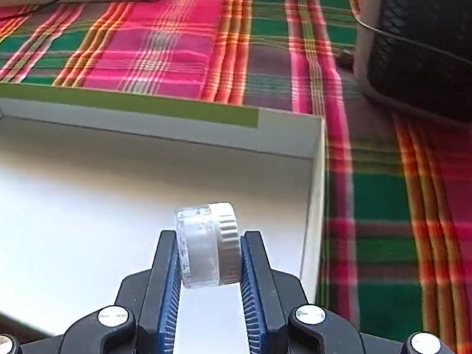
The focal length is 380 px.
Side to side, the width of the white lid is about two centimetres.
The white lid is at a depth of eleven centimetres.
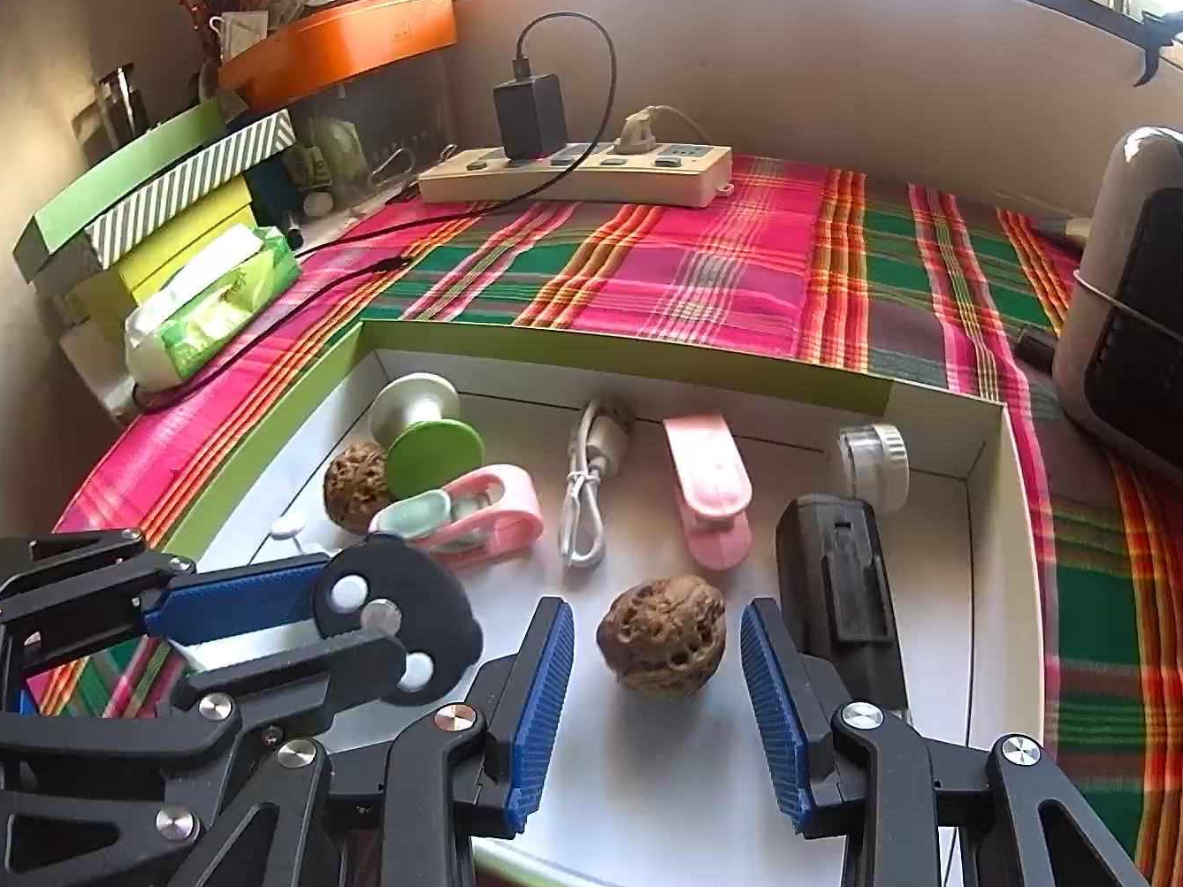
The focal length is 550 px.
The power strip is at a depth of thirty-four centimetres.
